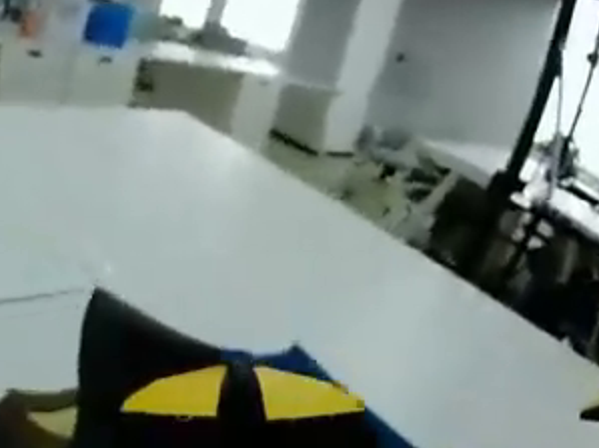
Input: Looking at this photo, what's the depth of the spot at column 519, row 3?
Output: Approximately 3.70 meters.
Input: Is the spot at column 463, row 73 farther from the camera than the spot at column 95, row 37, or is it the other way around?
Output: The spot at column 463, row 73.
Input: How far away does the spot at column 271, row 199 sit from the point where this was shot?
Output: That's 0.66 meters.
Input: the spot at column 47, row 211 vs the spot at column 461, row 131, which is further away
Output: The spot at column 461, row 131 is further away.
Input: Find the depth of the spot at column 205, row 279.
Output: Roughly 0.41 meters from the viewpoint.
